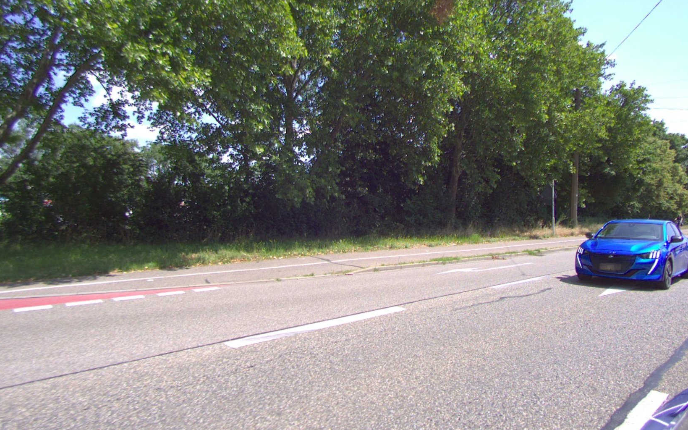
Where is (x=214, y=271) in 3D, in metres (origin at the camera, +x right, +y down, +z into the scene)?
(-3.17, 1.33, 10.06)

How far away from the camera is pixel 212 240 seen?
15753 millimetres

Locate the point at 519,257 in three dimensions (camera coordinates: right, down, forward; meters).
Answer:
(6.38, 1.49, 15.39)

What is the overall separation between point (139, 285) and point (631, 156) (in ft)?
114

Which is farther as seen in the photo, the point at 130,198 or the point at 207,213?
the point at 207,213

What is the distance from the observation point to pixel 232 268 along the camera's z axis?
34.9 feet

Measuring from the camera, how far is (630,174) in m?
32.8

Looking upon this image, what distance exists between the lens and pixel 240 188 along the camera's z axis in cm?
1844

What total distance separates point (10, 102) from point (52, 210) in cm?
419

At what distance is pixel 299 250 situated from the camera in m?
13.6

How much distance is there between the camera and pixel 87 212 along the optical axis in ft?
55.1

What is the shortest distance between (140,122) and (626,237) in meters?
21.1

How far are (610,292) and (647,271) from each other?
1.35 meters

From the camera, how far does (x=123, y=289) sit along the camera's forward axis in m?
8.09

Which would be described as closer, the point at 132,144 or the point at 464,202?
the point at 464,202

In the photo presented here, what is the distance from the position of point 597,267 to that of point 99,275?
11.2 m

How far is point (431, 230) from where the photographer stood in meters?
24.0

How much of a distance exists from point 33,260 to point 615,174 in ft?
134

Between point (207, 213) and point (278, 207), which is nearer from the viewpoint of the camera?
point (207, 213)

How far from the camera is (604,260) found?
9.37 meters

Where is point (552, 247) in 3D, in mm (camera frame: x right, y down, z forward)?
(9356, 1391, 19108)

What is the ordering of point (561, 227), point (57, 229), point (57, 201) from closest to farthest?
point (57, 201)
point (57, 229)
point (561, 227)

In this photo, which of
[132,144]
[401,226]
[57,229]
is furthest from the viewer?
[132,144]
